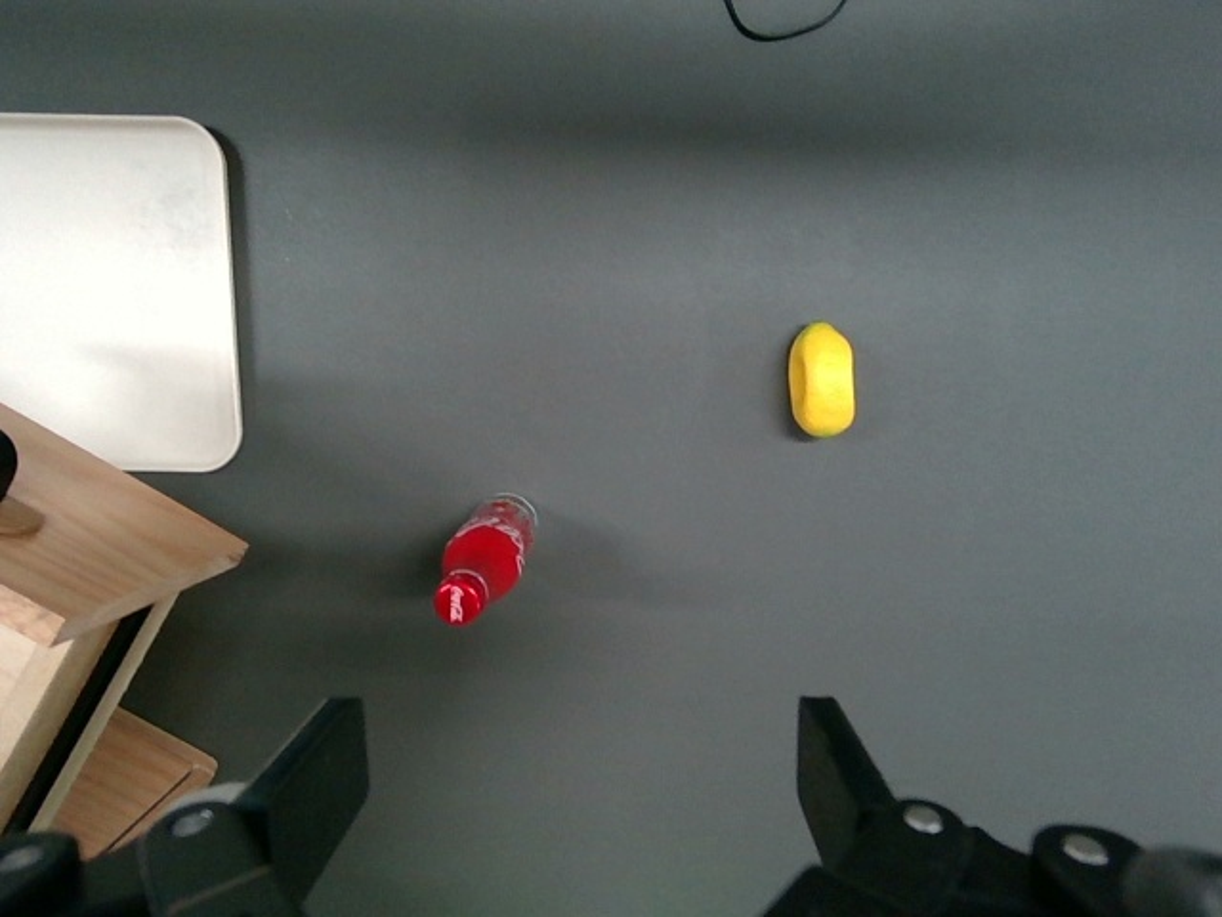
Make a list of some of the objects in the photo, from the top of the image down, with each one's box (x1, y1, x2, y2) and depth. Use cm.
- white tray: [0, 115, 242, 472], 57.6 cm
- yellow sponge: [789, 323, 855, 437], 53.9 cm
- wooden drawer box: [0, 405, 246, 827], 30.9 cm
- red soda bottle: [433, 493, 537, 627], 46.0 cm

